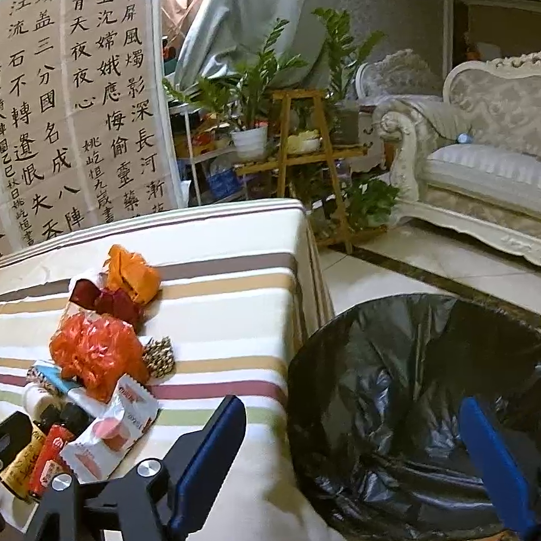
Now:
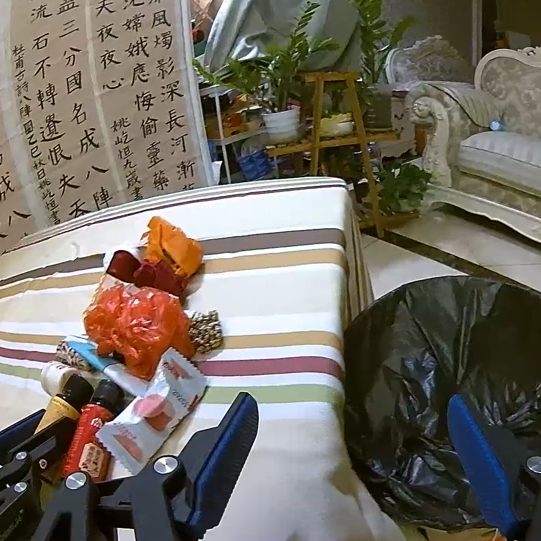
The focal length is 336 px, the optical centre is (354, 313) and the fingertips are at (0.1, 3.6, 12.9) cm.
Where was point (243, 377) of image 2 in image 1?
[193, 400]
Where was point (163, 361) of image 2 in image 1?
[118, 386]
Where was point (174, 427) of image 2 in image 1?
[130, 448]
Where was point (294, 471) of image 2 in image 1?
[233, 489]
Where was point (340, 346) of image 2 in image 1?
[283, 370]
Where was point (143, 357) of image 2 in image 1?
[100, 381]
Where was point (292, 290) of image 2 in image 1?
[240, 315]
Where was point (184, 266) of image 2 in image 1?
[141, 293]
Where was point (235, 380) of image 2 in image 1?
[185, 404]
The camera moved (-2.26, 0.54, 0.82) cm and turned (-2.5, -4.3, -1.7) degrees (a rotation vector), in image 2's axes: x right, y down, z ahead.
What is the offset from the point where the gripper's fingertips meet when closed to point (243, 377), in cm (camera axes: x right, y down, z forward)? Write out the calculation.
Match in image 1: (193, 400)
Lens distortion: too large to triangulate
Estimated depth ≈ 18.4 cm
Right of the camera ≈ -6.4 cm
Down from the camera ≈ 3.6 cm
Offset = (right, down, depth) − fingertips = (-6.4, 3.6, 18.4) − (0.1, 3.6, 12.9) = (-6.5, 0.0, 5.5) cm
If I closed now, would that point be between the fingertips? no
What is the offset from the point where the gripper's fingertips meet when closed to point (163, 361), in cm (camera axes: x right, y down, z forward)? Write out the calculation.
Match in image 1: (118, 386)
Lens distortion: too large to triangulate
Estimated depth ≈ 15.6 cm
Right of the camera ≈ -10.1 cm
Down from the camera ≈ 2.5 cm
Offset = (right, down, depth) − fingertips = (-10.1, 2.5, 15.6) − (0.1, 3.6, 12.9) = (-10.2, -1.1, 2.7) cm
If I closed now, would that point be between the fingertips? no
